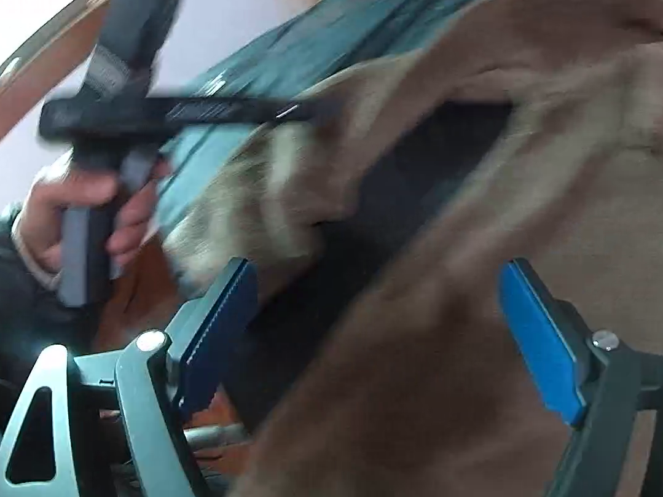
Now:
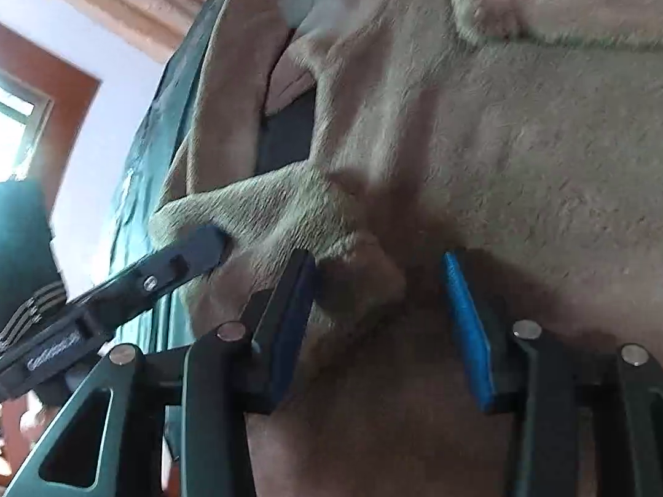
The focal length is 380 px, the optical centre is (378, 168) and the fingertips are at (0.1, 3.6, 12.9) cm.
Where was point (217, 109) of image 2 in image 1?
[420, 82]
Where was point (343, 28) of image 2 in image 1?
[549, 84]
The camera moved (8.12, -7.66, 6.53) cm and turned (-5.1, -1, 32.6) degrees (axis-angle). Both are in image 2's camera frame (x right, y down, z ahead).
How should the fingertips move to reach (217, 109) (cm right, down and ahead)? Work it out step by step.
Match in image 1: (420, 82)
Lens distortion: too large to triangulate
Depth ≈ 20.1 cm
Right of the camera ≈ -9.2 cm
Down from the camera ≈ -3.4 cm
Offset = (right, down, depth) − fingertips = (-9.2, -3.4, 20.1) − (0.1, 3.6, 12.9) = (-9.3, -7.0, 7.2) cm
Between the fingers? no
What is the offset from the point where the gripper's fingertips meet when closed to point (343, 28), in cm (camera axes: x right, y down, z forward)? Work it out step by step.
Match in image 1: (549, 84)
Lens distortion: too large to triangulate
Depth ≈ 19.3 cm
Right of the camera ≈ -1.9 cm
Down from the camera ≈ -7.5 cm
Offset = (right, down, depth) − fingertips = (-1.9, -7.5, 19.3) − (0.1, 3.6, 12.9) = (-2.0, -11.1, 6.4) cm
Between the fingers? no
